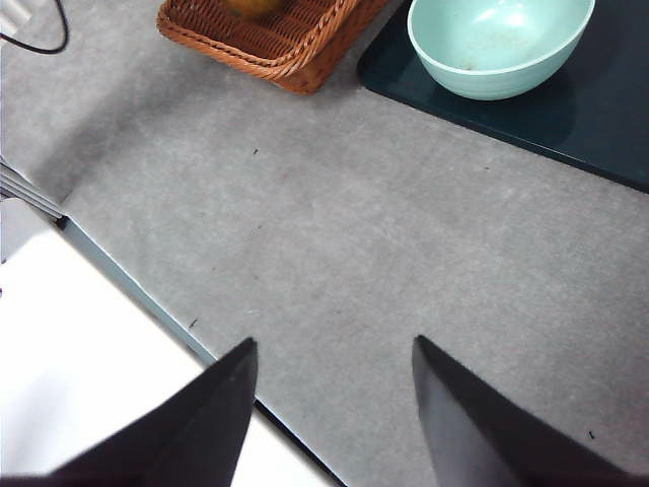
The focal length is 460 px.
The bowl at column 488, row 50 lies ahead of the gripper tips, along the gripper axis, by 11.4 inches.
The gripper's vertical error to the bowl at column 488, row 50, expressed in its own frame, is 3.2 inches up.
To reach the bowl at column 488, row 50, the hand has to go right.
